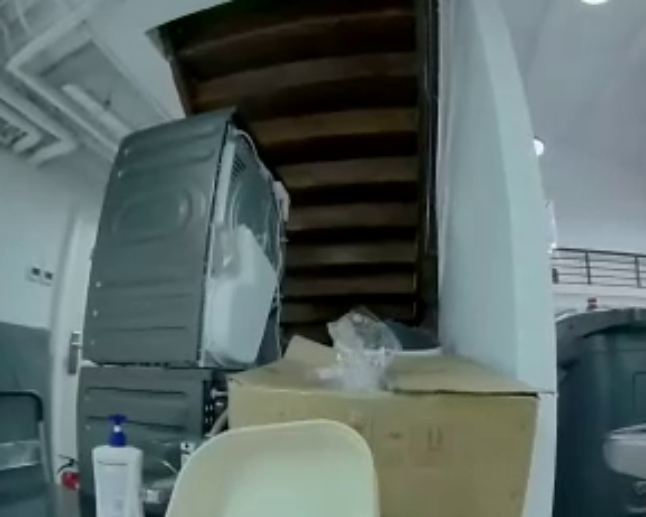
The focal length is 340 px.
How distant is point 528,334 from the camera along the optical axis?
2.137 feet

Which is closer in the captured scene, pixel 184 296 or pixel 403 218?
pixel 184 296

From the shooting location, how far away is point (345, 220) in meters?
2.114

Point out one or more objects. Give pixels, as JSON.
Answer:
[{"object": "cream chair", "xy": [271, 482]}]

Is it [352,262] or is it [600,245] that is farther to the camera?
[600,245]

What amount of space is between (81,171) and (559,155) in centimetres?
616.5

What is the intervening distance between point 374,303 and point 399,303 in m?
0.182

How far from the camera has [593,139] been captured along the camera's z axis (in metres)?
4.272

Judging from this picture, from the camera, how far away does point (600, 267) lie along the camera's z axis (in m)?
5.069

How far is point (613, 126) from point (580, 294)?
2898 mm

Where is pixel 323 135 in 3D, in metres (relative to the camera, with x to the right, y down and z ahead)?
(-0.007, -0.650, 1.820)

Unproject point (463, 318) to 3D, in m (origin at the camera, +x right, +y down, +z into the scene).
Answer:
(0.615, 0.247, 1.380)

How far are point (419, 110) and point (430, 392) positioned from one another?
1562 mm

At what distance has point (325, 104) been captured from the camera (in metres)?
1.815

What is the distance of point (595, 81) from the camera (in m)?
3.394

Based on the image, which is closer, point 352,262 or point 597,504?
point 597,504

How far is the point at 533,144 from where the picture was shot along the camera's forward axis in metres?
0.812

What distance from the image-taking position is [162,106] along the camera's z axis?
197.1 cm
